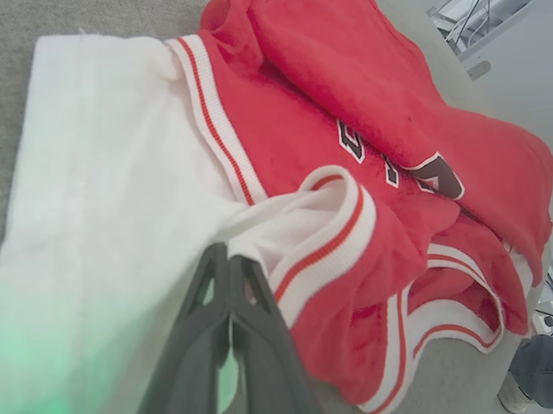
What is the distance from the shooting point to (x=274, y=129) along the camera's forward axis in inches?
6.57

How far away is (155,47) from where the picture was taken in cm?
14.2

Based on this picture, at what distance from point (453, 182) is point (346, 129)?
0.253ft

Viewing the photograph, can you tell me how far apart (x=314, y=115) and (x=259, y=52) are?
4.0cm

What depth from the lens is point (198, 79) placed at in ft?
0.48

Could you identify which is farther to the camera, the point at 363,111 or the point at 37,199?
the point at 363,111

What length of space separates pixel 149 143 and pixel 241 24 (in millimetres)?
75

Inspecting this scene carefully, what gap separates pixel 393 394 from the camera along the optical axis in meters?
0.16

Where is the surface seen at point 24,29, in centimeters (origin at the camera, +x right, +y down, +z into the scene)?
(-8.9, -6.3, 12.3)

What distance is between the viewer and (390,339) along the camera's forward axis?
160mm

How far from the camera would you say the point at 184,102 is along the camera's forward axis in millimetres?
145

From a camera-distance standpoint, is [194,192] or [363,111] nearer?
[194,192]

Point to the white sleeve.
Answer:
(104, 193)

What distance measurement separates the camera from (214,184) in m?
0.14

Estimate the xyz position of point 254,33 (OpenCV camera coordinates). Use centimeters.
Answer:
(-1.0, -7.9, 17.2)

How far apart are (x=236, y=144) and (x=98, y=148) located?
0.05m

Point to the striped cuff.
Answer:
(330, 232)

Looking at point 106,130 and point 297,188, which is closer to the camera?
point 106,130

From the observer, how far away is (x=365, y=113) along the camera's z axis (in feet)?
0.65
